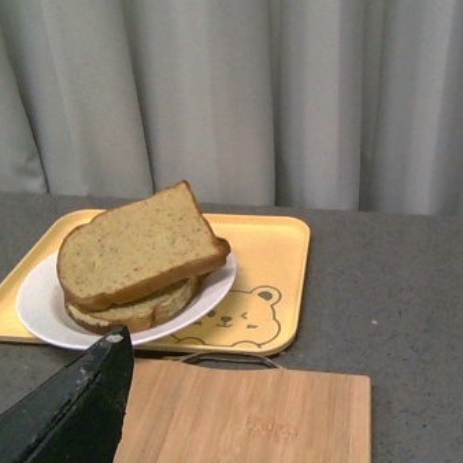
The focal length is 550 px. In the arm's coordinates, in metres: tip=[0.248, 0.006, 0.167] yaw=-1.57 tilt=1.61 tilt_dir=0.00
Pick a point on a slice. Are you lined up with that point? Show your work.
Slice: at (143, 245)
Going straight down, the gripper lands: below the picture
Error right in the picture ≈ -0.156 m
Error up in the picture ≈ 0.345 m
Picture right, in the arm's axes = (cos(yaw), sin(yaw)) = (cos(-1.57), sin(-1.57)) = (0.001, -1.000)
Picture up, in the arm's axes = (-sin(yaw), cos(yaw)) = (1.000, 0.001)
Move = error right × picture right + error up × picture up = -0.156 × (0.001, -1.000) + 0.345 × (1.000, 0.001) = (0.345, 0.156) m
Goal = tip + move = (0.248, 0.006) + (0.345, 0.156) = (0.593, 0.162) m
Length of the move = √(0.345² + 0.156²) = 0.379 m
Lined up (within 0.02 m)? 0.379 ≥ 0.02, so no
